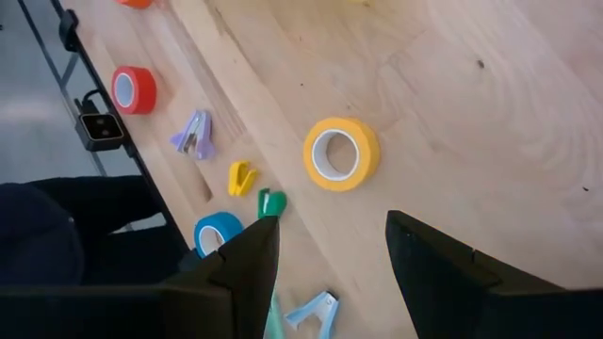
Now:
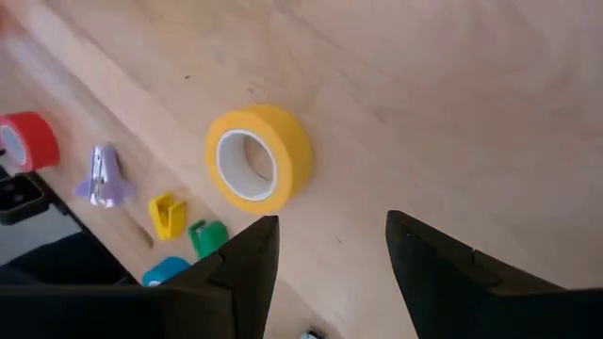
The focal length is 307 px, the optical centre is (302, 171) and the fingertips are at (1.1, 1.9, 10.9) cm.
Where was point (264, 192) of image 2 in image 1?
[341, 176]
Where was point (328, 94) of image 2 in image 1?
[404, 125]
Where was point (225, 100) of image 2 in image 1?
[326, 108]
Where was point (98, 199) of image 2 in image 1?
[191, 150]
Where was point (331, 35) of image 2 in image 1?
[419, 90]
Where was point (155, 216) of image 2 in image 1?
[234, 174]
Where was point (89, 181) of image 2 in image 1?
[182, 134]
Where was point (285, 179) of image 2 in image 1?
[363, 170]
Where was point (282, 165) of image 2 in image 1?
[363, 161]
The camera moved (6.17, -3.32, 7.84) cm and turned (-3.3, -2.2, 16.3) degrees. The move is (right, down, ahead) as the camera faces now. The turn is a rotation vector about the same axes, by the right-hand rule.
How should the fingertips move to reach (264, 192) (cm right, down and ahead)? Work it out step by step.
In image 1: (341, 176)
Lens distortion: small
With the camera's turn undone = (341, 176) rotated by (3.3, 2.2, -16.3) degrees = (350, 146)
Shift in x = 350 − 264 = 86 px
Pixels from centre = 350 − 302 = 48 px
Depth = (focal length × move right − pixels from centre × move ahead) / shift = (307 × 6.17 − 48 × 7.84) / 86 = (1894.19 − 376.32) / 86 = 1517.87 / 86 = 17.6 cm
Right of the camera = (x − centre x) × depth / focal length = (264 − 302) × 17.6 / 307 = -2.2 cm
Down from the camera = (y − centre y) × depth / focal length = (192 − 171) × 17.6 / 307 = 1.2 cm
Offset = (right, down, depth) − fingertips = (-2.2, 1.2, 17.6) − (1.1, 1.9, 10.9) = (-3.3, -0.7, 6.7) cm
Between the fingers? no
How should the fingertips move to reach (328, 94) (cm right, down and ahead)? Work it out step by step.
In image 1: (404, 125)
Lens distortion: small
With the camera's turn undone = (404, 125) rotated by (3.3, 2.2, -16.3) degrees = (398, 77)
Shift in x = 398 − 328 = 70 px
Pixels from centre = 398 − 302 = 96 px
Depth = (focal length × move right − pixels from centre × move ahead) / shift = (307 × 6.17 − 96 × 7.84) / 70 = (1894.19 − 752.64) / 70 = 1141.55 / 70 = 16.3 cm
Right of the camera = (x − centre x) × depth / focal length = (328 − 302) × 16.3 / 307 = 1.4 cm
Down from the camera = (y − centre y) × depth / focal length = (94 − 171) × 16.3 / 307 = -4.1 cm
Offset = (right, down, depth) − fingertips = (1.4, -4.1, 16.3) − (1.1, 1.9, 10.9) = (0.3, -6.0, 5.4) cm
Between the fingers? no
